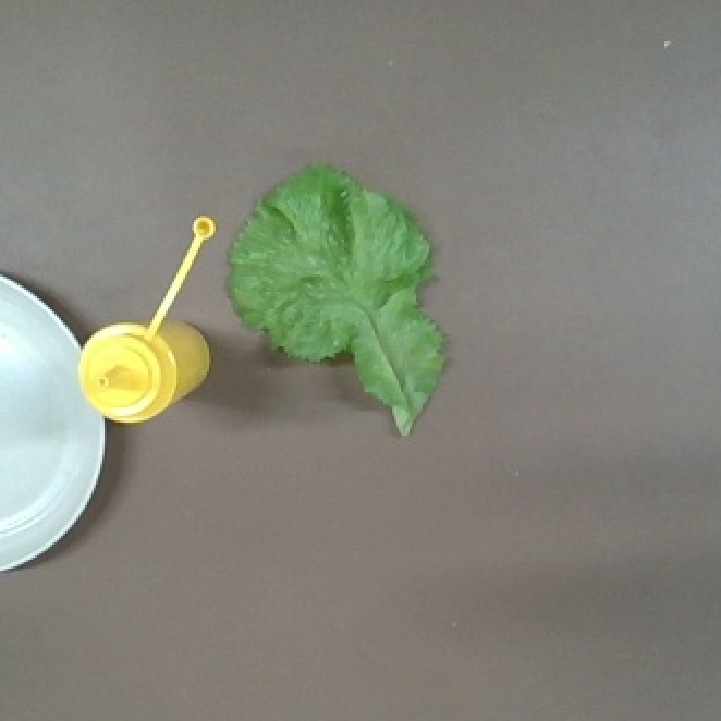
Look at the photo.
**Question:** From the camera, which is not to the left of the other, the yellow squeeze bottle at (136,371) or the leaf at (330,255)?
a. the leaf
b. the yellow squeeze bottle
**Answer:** a

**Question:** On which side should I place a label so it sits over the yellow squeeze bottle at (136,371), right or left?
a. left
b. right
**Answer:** a

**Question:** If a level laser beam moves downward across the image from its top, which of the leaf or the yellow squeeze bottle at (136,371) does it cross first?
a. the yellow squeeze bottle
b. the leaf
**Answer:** b

